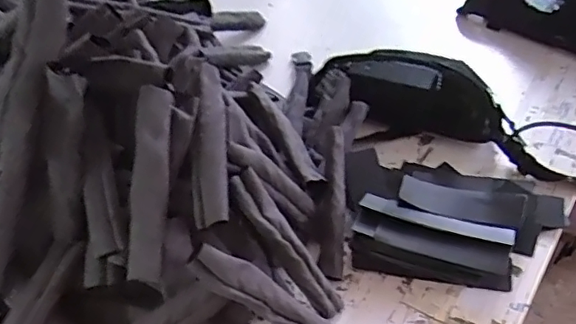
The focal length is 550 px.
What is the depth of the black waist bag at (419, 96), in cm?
78.7
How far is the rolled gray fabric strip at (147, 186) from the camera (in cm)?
53.5
